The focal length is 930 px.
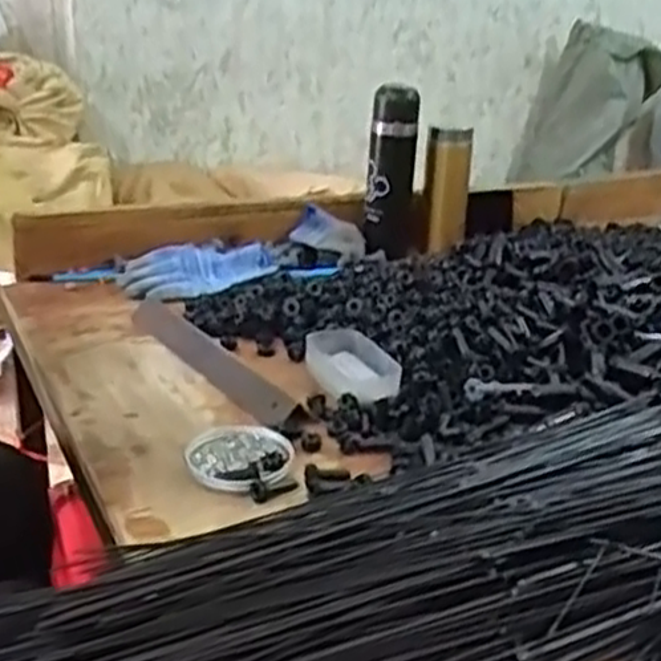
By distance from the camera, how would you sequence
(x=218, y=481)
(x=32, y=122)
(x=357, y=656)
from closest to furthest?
(x=357, y=656)
(x=218, y=481)
(x=32, y=122)

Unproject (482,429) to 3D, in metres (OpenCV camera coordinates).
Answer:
(0.134, 0.087, 0.822)

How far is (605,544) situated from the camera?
609 mm

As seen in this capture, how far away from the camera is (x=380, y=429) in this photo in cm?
83.9

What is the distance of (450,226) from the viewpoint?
1270mm

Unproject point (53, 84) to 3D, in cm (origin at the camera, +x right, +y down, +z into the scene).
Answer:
(-62.4, -55.4, 212.9)

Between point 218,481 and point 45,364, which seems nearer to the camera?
point 218,481

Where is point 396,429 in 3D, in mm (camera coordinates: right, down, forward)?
(59, 89, 833)

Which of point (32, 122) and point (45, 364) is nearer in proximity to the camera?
point (45, 364)

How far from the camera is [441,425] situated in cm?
82.4

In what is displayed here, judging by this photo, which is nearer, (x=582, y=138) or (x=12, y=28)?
(x=12, y=28)

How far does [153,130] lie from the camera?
264.5 cm

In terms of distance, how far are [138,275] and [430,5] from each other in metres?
1.99

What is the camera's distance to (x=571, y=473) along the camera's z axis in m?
0.68

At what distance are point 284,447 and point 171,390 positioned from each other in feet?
0.55

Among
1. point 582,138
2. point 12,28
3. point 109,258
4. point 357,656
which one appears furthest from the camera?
point 582,138

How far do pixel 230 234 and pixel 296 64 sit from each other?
5.436ft

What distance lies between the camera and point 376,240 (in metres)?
1.27

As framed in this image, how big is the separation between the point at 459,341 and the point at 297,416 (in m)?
0.19

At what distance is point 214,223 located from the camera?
1215mm

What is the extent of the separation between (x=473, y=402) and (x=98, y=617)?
16.40 inches

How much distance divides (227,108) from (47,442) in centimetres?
156.3

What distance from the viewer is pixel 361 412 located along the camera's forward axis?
857 millimetres
